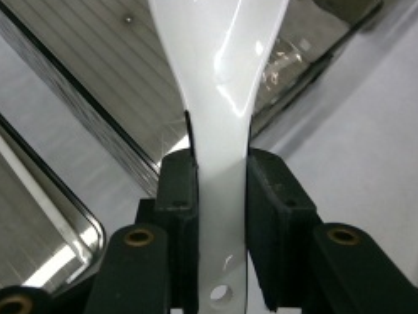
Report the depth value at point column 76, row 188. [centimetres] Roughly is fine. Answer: 22
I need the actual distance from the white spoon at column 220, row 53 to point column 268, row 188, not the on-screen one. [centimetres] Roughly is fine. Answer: 3
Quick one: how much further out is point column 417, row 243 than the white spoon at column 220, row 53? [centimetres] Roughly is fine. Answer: 15
